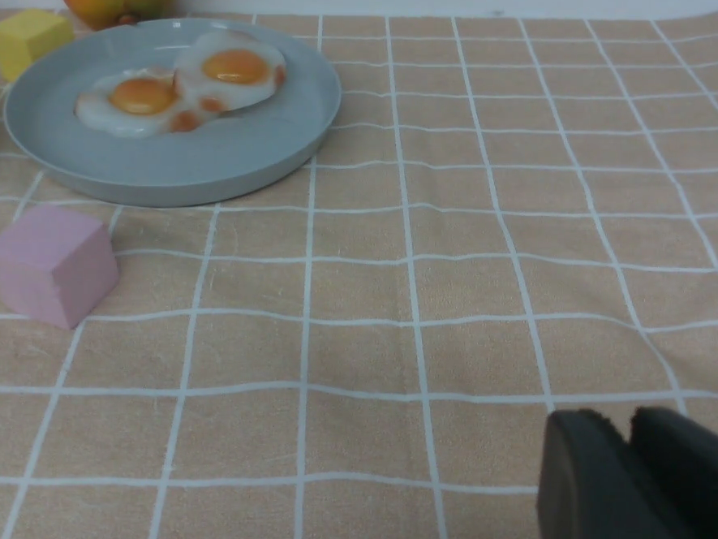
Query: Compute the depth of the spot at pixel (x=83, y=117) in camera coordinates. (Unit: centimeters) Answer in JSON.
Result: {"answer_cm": 41.9}
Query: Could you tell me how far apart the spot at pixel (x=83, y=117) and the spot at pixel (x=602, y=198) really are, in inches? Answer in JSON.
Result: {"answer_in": 11.4}
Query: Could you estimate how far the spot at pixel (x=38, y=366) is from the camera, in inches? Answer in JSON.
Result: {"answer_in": 11.4}
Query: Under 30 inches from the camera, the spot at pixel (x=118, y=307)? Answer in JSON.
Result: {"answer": true}
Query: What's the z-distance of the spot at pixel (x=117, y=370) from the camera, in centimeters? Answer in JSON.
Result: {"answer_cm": 28.9}
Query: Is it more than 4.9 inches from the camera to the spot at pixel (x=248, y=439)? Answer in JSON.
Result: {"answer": true}
